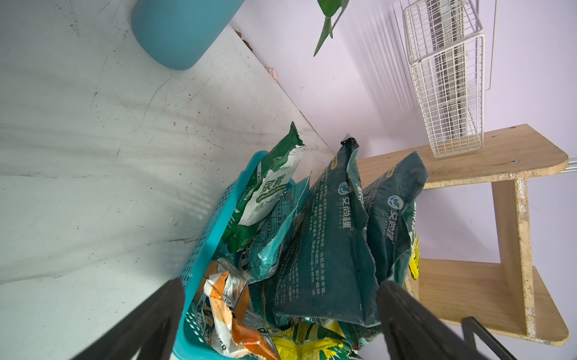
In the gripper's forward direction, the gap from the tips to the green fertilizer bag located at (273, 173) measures 148 millimeters.
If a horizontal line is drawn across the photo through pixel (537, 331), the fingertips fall above it.
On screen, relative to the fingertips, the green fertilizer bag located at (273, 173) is higher.
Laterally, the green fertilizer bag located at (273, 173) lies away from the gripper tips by 12 millimeters left.
